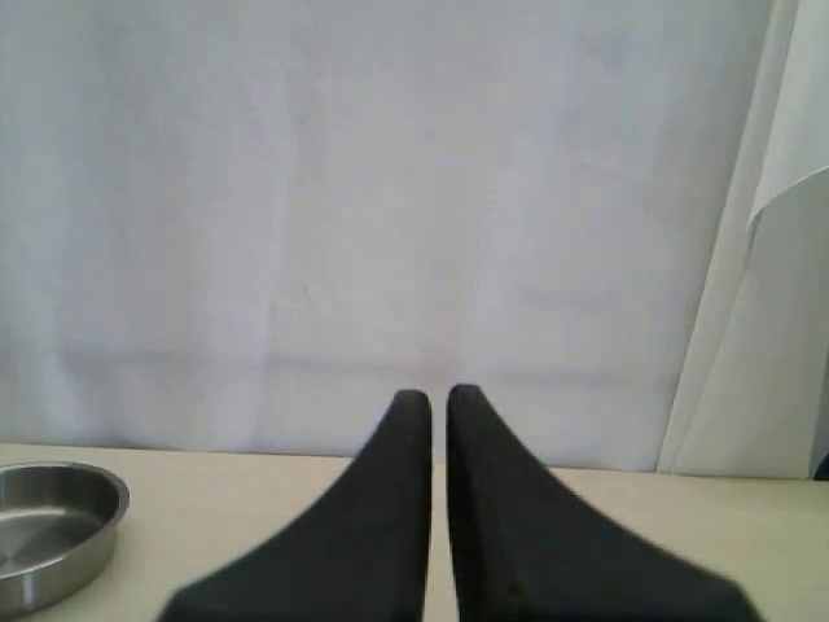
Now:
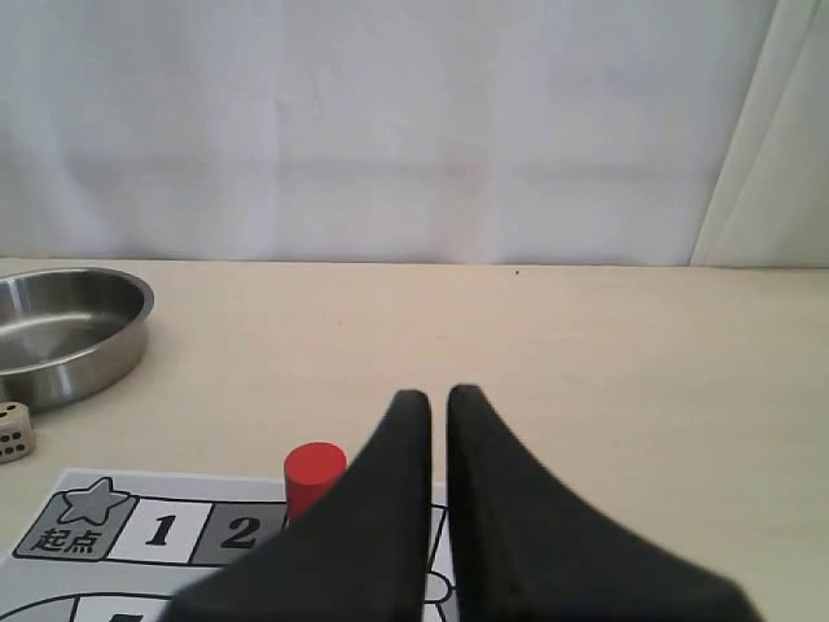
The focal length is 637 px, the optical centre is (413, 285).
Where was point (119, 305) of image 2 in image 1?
[93, 502]
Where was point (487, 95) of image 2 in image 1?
[462, 306]
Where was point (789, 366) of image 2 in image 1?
[754, 588]
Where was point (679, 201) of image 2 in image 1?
[642, 409]
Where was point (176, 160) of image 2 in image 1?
[169, 353]
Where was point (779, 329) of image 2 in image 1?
[743, 546]
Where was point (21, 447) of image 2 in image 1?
out of view
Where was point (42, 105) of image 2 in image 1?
[49, 300]
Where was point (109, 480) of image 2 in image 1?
out of view
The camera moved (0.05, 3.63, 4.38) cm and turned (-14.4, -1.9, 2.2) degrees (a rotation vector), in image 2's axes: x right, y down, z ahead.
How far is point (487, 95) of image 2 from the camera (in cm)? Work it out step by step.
In image 1: (462, 306)
Lens distortion: small
With the camera's turn undone = (462, 306) rotated by (14.4, 1.9, -2.2) degrees = (483, 141)
Parallax in y = 141 - 95 = 46 px
Pixels from centre = 141 - 285 = -144 px
Depth = (focal length * move down - pixels from centre * move ahead) / parallax = (637 * 3.63 - (-144) * 4.38) / 46 = (2312.31 - (-630.72)) / 46 = 2943.03 / 46 = 64.0 cm
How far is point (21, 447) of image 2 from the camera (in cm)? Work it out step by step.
In image 1: out of view, so can't triangulate
Depth ~ 42.5 cm
